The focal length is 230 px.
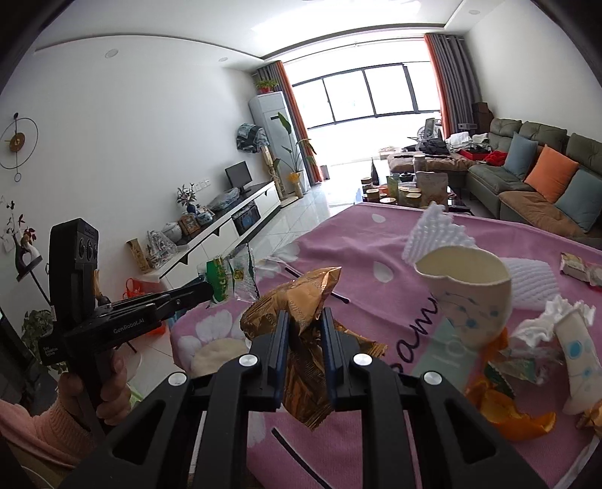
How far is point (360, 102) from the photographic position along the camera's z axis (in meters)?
3.906

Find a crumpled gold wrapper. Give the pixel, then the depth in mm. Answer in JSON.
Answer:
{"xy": [301, 301], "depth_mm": 123}

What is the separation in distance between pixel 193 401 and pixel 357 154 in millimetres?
5018

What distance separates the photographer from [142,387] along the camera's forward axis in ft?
3.290

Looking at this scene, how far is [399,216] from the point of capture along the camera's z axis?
38.2 centimetres

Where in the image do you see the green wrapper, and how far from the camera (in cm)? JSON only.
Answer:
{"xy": [231, 278], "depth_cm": 19.8}

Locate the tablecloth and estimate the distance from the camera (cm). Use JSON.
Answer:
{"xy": [376, 233], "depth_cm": 35.5}

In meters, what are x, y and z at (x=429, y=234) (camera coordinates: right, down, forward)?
(0.104, -0.021, 0.170)

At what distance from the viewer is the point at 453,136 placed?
2163 mm

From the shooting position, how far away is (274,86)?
2854 millimetres

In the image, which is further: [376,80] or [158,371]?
[376,80]

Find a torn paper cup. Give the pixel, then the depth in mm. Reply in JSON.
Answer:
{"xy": [470, 285], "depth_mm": 115}

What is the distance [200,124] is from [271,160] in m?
1.169

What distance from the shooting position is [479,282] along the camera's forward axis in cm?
12.1

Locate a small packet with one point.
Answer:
(579, 267)

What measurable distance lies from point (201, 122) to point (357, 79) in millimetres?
3473

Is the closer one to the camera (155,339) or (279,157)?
(155,339)

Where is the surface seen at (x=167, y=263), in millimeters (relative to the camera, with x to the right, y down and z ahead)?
(-1033, 28, 1540)

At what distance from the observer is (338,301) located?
0.816 feet

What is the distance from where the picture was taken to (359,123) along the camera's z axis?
416.1 cm

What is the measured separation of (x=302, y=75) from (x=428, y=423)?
4995 millimetres

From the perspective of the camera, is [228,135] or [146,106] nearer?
[146,106]
